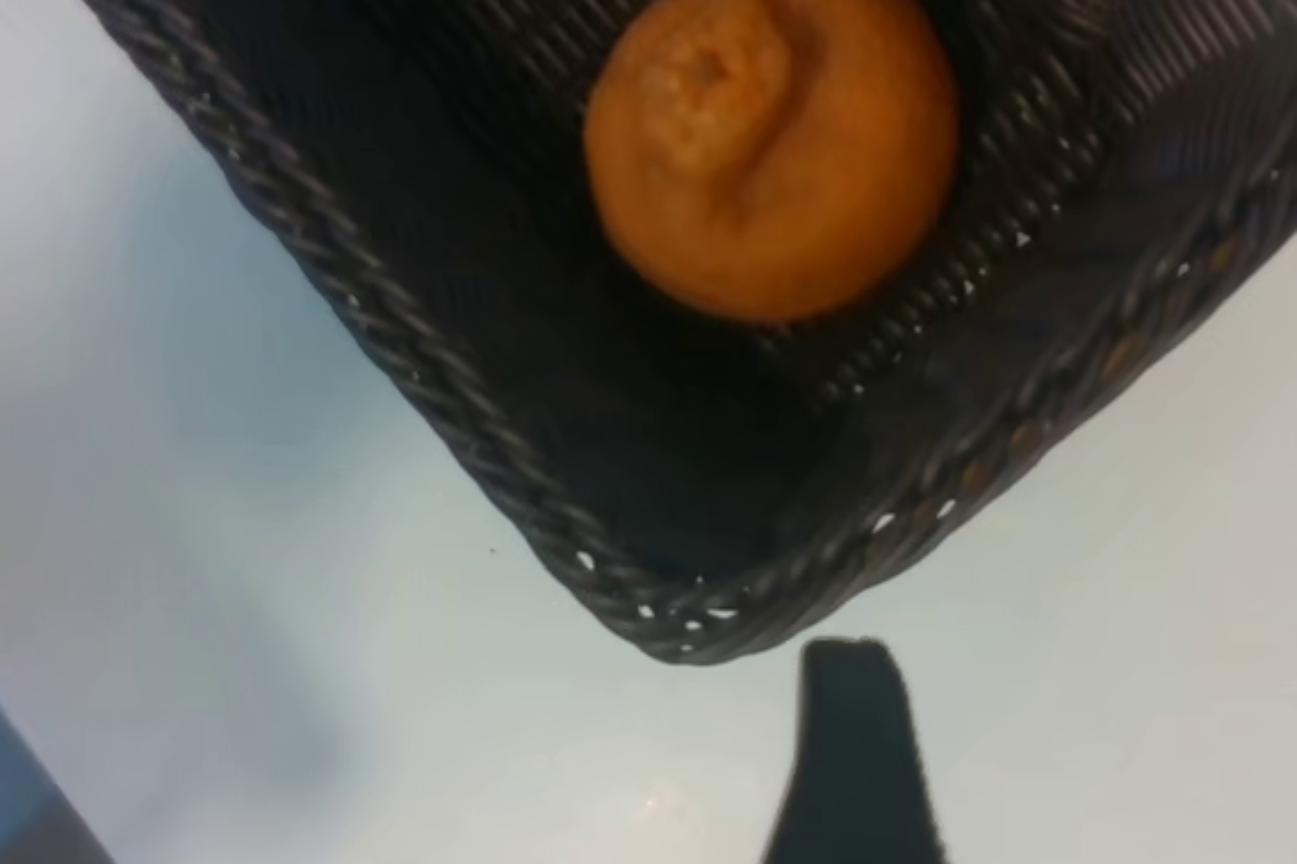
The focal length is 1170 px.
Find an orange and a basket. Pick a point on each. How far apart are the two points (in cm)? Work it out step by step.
Orange: at (773, 112), depth: about 26.8 cm
Basket: at (379, 21), depth: about 34.9 cm
Gap across the image: about 11.7 cm
Depth gap = 34.9 - 26.8 = 8.1 cm
Distance = sqrt(gap across the image^2 + depth gap^2) = sqrt(11.7^2 + 8.1^2) = 14.2 cm
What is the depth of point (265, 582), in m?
0.361
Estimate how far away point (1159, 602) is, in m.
0.302
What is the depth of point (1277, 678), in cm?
29.6
